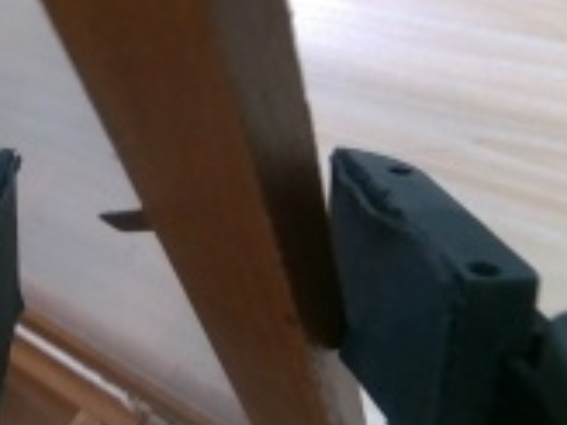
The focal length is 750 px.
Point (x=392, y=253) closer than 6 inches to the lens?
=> Yep.
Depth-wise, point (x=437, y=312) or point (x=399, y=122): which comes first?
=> point (x=437, y=312)
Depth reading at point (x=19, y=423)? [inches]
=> 9.2
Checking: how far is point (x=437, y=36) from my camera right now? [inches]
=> 13.0
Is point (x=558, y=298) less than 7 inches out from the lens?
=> Nope.
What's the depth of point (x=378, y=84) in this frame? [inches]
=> 12.5
